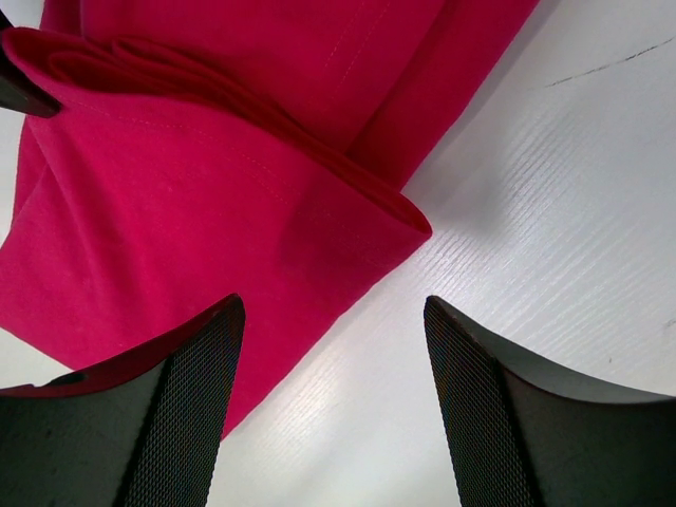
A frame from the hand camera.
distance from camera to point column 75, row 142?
~163 millimetres
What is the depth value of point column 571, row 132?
~149 millimetres
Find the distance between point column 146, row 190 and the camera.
~170 millimetres
